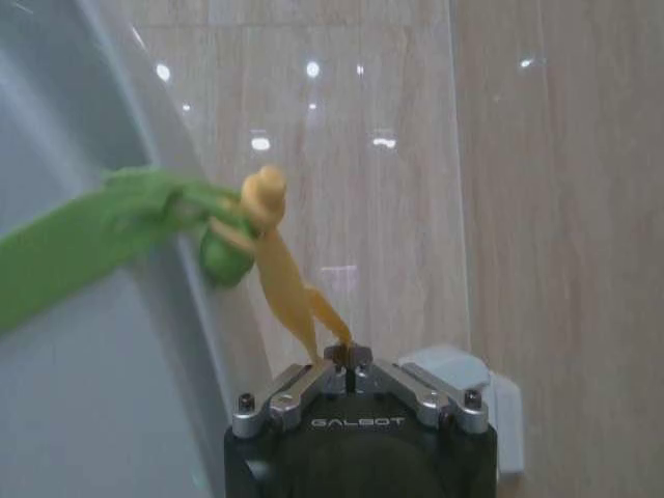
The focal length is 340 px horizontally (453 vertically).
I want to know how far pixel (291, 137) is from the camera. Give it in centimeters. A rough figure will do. 63
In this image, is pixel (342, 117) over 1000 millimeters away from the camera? No.
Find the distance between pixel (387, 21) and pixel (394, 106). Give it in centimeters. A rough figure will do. 13
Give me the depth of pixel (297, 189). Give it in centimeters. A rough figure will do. 62
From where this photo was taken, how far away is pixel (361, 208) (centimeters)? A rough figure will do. 63
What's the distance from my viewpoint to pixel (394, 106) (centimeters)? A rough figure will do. 64
